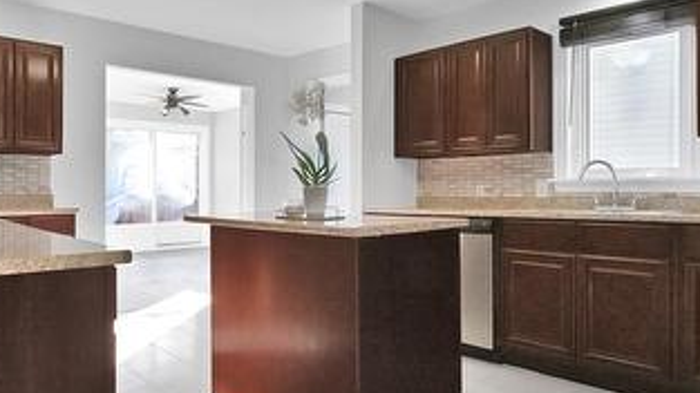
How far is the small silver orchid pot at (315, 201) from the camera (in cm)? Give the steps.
Opposite edges: (316, 184), (316, 219)
Actual size ≈ 15.4 cm
Apparent size = 219 - 184 = 35 px
Focal length ≈ 520 px
Distance from the camera = focal length * actual size / apparent size = 520 * 15.4 / 35 = 228.8 cm
